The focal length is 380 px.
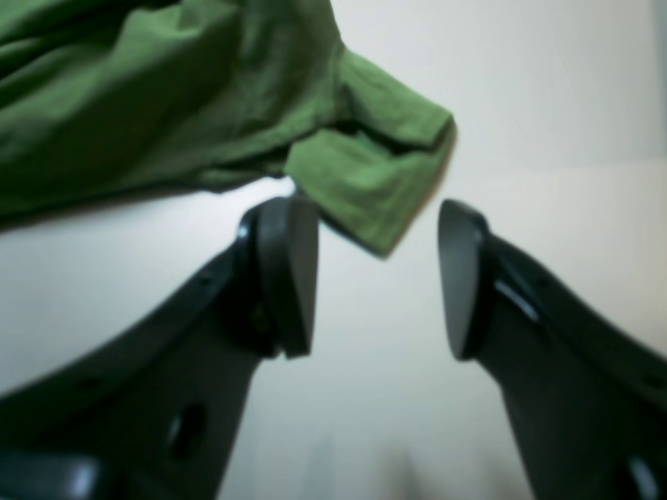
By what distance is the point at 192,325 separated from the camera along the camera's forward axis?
0.230 ft

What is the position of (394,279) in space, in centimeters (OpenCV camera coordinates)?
(3.8, 1.8, 23.2)

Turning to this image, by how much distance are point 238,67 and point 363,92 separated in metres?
0.084

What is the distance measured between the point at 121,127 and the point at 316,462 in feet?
0.732

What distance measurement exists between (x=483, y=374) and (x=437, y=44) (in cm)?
24.3

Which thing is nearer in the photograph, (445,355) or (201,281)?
(201,281)

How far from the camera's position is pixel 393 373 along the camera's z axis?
21.4cm

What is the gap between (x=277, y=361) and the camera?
0.706 ft

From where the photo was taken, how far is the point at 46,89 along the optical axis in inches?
9.94

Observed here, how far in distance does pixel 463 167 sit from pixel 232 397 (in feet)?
0.735

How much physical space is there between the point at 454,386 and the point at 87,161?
25.3 centimetres

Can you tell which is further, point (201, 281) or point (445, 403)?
point (445, 403)

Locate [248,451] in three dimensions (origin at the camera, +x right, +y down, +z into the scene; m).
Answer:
(-0.043, 0.103, 0.200)

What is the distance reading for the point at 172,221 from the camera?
24.3 centimetres

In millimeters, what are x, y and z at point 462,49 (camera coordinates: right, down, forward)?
(101, -156, 286)

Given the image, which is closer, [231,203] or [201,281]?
[201,281]

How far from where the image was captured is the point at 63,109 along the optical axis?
23.7 cm

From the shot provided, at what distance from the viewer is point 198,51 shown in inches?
9.73

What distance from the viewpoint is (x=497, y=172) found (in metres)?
0.256

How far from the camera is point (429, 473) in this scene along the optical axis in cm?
19.9

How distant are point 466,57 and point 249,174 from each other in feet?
0.617
